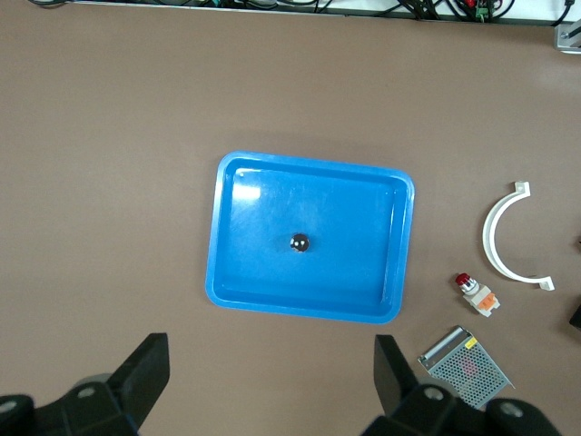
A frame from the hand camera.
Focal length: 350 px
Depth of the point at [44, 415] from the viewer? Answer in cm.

10.2 cm.

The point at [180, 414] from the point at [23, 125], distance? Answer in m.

0.577 m.

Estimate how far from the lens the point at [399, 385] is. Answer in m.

0.115 m.

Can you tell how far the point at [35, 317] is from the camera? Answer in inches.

24.1 in.

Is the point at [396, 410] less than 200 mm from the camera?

Yes.

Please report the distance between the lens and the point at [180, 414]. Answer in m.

0.625 m.

